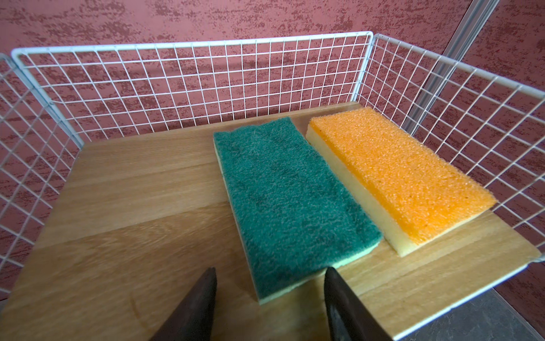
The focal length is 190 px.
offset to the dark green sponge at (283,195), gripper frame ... right by 9 millimetres, up by 23 millimetres, forward by 35 millimetres
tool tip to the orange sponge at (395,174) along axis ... 53 millimetres
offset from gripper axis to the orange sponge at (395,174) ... right by 87 millimetres, up by 26 millimetres
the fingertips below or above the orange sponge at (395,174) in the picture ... below
